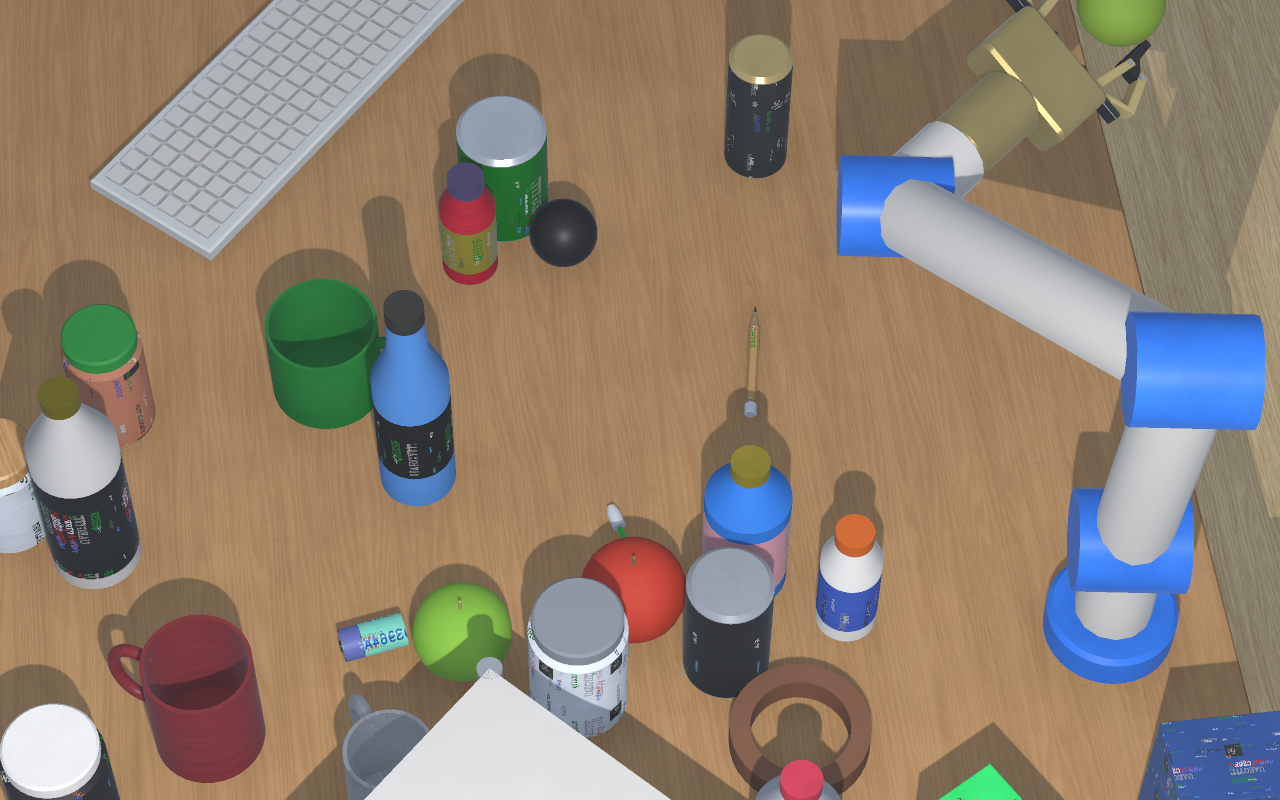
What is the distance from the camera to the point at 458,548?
8.551ft

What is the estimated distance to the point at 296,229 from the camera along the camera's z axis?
2.78 meters

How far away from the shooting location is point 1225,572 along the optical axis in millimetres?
3309

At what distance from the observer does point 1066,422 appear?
8.783ft

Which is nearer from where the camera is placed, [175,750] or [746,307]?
[175,750]

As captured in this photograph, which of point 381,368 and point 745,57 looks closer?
point 381,368

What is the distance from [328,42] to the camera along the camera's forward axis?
2870mm

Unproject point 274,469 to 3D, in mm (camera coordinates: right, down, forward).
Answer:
(-291, 55, 2646)

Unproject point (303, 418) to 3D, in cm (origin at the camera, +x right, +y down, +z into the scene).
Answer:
(-27.0, 1.5, 266.1)

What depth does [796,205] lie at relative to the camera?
9.177 feet

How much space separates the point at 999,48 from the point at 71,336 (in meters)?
0.75

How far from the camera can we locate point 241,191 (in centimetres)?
277.9

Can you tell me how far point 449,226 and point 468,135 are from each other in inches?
3.00

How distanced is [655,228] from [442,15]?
11.42 inches

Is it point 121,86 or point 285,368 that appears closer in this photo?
point 285,368

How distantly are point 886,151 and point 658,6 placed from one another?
0.25m

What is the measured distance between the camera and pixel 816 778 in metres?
2.30
